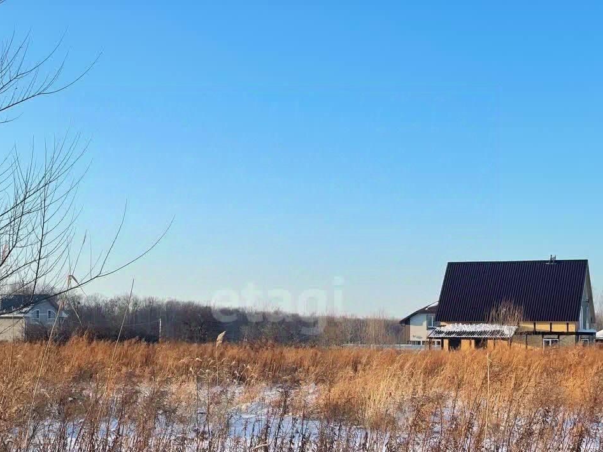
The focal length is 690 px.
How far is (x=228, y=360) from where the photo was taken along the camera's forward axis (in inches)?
469

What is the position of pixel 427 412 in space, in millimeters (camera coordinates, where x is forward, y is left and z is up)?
(5624, -1025, -1516)

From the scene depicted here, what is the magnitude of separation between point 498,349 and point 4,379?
1216 cm

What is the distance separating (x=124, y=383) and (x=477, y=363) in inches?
243

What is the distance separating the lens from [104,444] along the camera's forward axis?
4.27 meters

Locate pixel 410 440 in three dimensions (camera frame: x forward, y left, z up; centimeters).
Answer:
(482, -76, -150)

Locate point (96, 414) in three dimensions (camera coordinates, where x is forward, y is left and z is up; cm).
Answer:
(492, 149, -136)

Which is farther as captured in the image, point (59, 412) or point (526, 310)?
point (526, 310)

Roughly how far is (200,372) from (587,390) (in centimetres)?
480

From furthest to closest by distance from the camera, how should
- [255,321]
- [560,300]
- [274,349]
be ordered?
[255,321], [560,300], [274,349]

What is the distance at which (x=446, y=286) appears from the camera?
1307 inches

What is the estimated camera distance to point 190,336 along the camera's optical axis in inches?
1468

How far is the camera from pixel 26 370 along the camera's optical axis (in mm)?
7263

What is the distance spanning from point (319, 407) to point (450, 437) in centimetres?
244

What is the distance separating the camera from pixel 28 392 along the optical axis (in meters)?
4.75

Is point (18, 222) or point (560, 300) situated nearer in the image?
point (18, 222)

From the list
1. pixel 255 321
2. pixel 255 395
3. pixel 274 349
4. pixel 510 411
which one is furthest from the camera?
pixel 255 321

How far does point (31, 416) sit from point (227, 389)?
1.30m

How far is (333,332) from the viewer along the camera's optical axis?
115ft

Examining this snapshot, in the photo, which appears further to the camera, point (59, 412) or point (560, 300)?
point (560, 300)

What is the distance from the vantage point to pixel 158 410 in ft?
17.0

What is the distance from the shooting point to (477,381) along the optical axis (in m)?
7.84

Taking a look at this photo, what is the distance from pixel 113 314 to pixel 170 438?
5.30 metres
